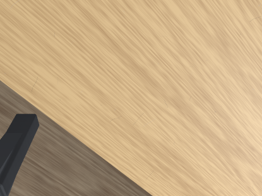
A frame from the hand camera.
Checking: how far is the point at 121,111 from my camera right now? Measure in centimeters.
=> ~29.3 cm
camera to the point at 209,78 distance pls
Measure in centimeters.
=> ~26.8 cm
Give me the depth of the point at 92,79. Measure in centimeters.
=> ~27.5 cm
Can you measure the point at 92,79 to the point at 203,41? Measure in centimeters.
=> ~10.0 cm
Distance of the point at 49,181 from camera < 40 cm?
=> No
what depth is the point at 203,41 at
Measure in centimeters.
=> ~24.8 cm
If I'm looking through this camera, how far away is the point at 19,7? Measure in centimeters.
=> ~24.2 cm
